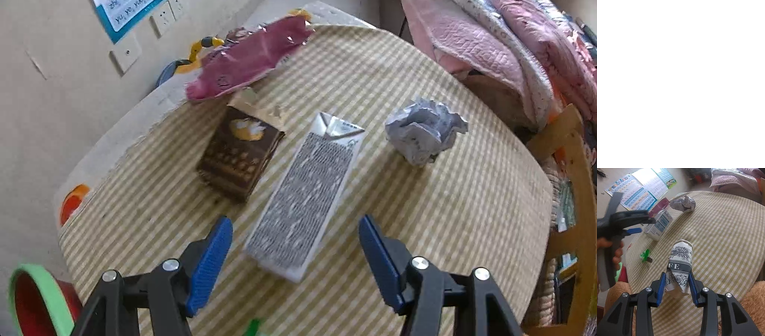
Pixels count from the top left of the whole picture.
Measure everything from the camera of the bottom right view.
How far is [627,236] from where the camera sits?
626mm

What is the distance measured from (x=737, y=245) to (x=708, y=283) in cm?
9.4

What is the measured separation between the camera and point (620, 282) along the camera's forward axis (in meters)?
0.213

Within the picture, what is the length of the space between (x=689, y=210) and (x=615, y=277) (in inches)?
15.79

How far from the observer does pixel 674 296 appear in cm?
11.2

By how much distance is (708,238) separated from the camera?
0.571 ft

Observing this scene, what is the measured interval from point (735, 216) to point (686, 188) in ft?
5.988

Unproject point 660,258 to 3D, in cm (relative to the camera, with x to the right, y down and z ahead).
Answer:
(-5.7, 1.8, 21.9)

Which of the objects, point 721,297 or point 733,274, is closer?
point 721,297

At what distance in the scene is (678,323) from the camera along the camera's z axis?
11.1 cm

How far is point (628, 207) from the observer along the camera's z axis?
1.854 feet

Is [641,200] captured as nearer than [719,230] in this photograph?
No

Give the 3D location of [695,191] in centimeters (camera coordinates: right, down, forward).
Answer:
(8.1, -33.0, 33.3)

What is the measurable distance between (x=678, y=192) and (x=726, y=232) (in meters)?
1.497

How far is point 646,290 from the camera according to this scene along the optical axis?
0.069 metres

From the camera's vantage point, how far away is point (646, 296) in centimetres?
6.1

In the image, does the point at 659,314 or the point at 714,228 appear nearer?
the point at 659,314
